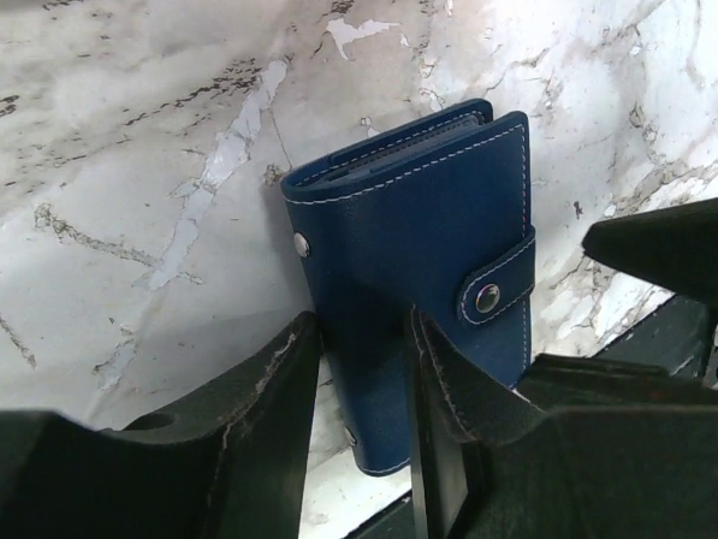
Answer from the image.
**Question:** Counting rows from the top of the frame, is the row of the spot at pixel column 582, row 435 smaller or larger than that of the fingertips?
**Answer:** larger

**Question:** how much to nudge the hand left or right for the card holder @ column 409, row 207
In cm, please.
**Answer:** right 1.3 centimeters

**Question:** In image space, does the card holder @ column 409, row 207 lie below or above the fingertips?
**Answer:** above

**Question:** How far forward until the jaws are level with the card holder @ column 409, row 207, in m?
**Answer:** 0.014 meters

